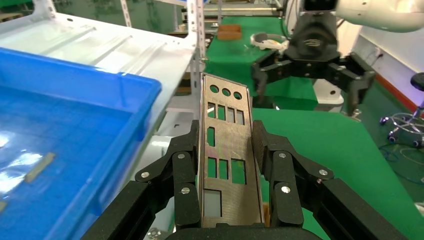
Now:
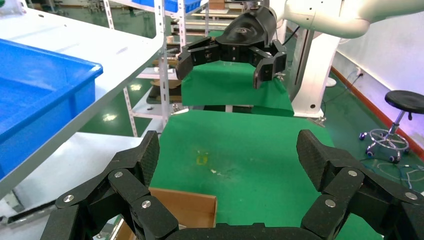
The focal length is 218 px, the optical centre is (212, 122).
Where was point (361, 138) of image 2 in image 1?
[382, 123]
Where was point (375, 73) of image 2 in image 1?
[398, 54]
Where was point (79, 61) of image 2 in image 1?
[135, 79]
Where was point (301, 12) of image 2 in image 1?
[353, 7]
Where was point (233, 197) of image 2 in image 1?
hidden
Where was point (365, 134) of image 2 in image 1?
[386, 118]
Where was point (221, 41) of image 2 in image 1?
[292, 56]
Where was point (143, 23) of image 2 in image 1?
[147, 9]
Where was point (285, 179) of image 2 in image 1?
hidden
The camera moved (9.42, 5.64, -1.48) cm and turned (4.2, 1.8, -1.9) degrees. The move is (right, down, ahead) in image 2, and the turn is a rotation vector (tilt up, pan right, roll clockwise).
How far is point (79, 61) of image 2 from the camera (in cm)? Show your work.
In image 1: (135, 79)
Lens distortion: small
With the camera's turn undone = (135, 79) rotated by (-4.2, -1.8, 1.9) degrees = (129, 92)
Parallax in x = 129 - 79 = 50 px
Pixels from centre = 129 - 212 = -83 px
Depth = (focal length × move right - pixels from centre × move ahead) / parallax = (218 × 9.42 - (-83) × (-1.48)) / 50 = (2053.56 - 122.84) / 50 = 1930.72 / 50 = 38.6 cm
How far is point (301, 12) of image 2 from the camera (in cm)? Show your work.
In image 1: (353, 7)
Lens distortion: small
With the camera's turn undone = (353, 7) rotated by (-4.2, -1.8, 1.9) degrees = (342, 33)
Parallax in x = 342 - 301 = 41 px
Pixels from centre = 342 - 212 = 130 px
Depth = (focal length × move right - pixels from centre × move ahead) / parallax = (218 × 9.42 - 130 × (-1.48)) / 41 = (2053.56 - (-192.4)) / 41 = 2245.96 / 41 = 54.8 cm
